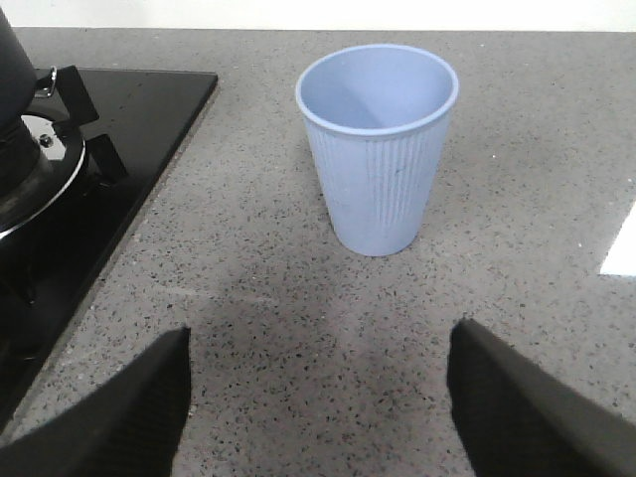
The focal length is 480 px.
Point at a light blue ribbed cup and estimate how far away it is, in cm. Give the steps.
Location: (376, 103)
Edges: (364, 45), (417, 229)
Span in pixels = √((417 - 364)² + (229 - 45)²) = 191 px
Actual span ≈ 11.3 cm
Depth = focal length × actual span / span in pixels = 480 × 11.3 / 191 = 28.4 cm
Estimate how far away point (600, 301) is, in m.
0.276
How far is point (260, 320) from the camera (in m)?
0.285
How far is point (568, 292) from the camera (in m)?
0.281
